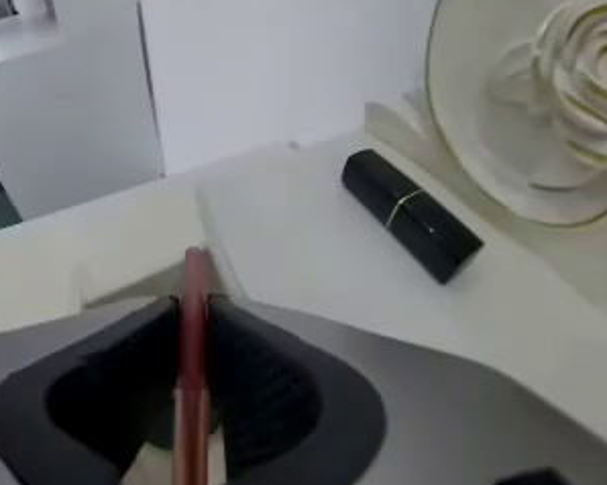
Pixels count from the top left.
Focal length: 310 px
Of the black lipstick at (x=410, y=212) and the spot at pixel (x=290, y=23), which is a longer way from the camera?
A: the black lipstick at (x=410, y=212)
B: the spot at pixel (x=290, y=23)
B
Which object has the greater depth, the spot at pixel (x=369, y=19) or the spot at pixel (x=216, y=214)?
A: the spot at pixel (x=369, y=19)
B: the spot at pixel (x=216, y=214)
A
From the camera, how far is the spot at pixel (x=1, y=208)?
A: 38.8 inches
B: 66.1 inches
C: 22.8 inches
A
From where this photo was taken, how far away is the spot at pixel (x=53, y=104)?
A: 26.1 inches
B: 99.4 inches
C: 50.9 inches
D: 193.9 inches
A
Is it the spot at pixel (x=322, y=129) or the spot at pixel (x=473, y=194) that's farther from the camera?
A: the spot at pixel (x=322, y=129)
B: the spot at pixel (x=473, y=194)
A
